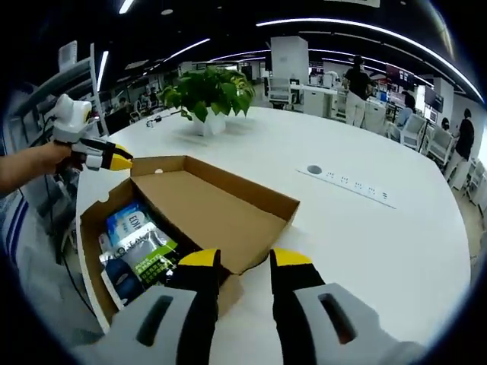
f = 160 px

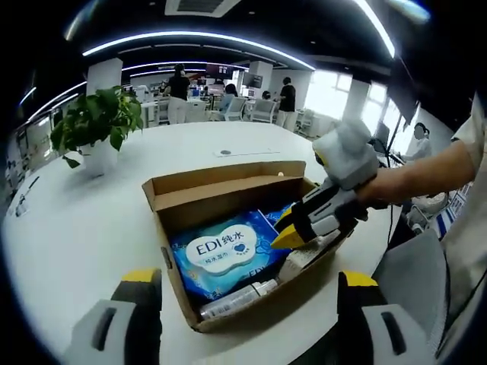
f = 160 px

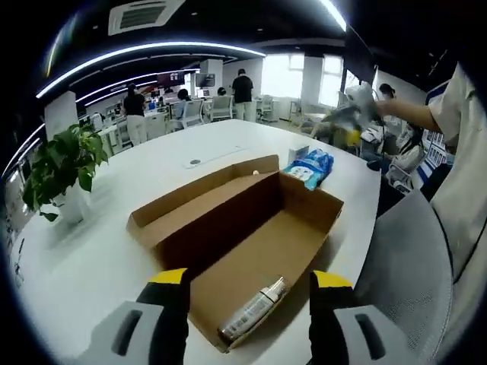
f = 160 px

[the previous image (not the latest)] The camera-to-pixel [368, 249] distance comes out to 0.305 meters.
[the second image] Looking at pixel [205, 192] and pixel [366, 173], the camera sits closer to pixel [366, 173].
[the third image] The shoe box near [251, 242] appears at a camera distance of 0.295 meters.
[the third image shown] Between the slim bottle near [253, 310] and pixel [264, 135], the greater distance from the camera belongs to pixel [264, 135].
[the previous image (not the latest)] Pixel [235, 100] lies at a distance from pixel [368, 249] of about 2.708 meters.
